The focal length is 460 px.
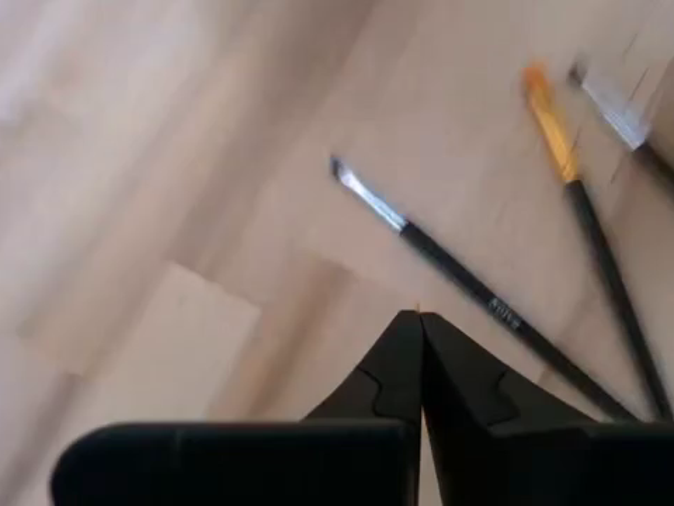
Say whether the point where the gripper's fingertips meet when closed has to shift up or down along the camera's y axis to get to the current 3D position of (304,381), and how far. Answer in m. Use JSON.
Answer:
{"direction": "down", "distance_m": 0.023}

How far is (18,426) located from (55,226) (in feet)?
0.243

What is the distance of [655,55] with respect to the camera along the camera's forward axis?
156 millimetres

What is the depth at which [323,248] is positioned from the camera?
164 millimetres

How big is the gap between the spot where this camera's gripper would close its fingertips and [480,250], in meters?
0.058

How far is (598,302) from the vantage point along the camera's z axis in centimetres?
14.1

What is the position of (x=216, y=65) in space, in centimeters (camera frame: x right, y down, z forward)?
(-4.9, -7.7, 19.1)

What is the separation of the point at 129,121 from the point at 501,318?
16.4cm

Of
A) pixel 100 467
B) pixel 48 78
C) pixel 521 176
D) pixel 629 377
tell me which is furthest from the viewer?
pixel 48 78

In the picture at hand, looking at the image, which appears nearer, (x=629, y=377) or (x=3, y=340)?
(x=629, y=377)

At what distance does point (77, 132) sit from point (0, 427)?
4.54 inches

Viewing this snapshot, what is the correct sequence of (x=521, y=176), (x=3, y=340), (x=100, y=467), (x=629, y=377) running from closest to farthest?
1. (x=100, y=467)
2. (x=629, y=377)
3. (x=521, y=176)
4. (x=3, y=340)

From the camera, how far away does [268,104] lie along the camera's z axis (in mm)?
182

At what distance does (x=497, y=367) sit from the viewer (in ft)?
0.237

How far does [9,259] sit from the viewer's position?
0.188 metres

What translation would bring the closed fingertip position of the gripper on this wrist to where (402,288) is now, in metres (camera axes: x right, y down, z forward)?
(0.002, -0.008, 0.047)

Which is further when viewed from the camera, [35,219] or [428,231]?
[35,219]

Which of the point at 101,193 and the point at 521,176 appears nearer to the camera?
the point at 521,176

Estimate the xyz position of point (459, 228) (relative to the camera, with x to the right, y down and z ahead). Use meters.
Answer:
(0.043, -0.009, 0.156)

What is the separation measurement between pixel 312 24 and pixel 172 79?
6.2 cm

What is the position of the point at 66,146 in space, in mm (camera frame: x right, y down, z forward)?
(-110, -43, 196)

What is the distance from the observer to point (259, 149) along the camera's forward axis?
17.8cm

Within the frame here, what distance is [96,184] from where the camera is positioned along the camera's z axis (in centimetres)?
18.9

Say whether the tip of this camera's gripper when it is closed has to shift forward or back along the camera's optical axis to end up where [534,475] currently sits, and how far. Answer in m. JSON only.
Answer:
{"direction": "back", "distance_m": 0.067}

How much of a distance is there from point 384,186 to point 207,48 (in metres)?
0.098

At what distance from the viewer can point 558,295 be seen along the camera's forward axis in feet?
0.474

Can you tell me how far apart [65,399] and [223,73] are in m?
0.137
